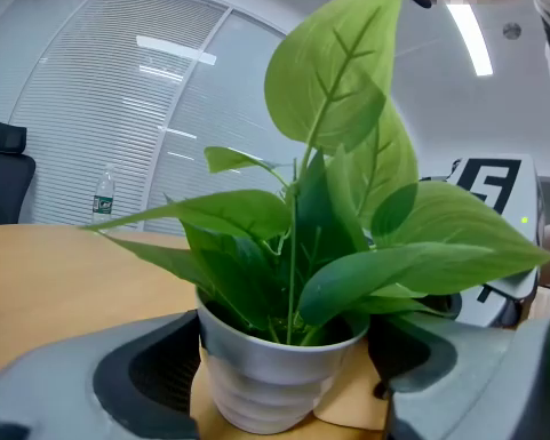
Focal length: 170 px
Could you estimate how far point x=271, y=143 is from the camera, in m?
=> Approximately 1.101 meters
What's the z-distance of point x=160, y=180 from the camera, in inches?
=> Approximately 32.1 inches
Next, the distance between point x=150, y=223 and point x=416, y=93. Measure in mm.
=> Approximately 3874 millimeters
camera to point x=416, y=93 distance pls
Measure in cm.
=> Approximately 198.6 centimeters
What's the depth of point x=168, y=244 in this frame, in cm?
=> Approximately 56.1 centimeters
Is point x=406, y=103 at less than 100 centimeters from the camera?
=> No
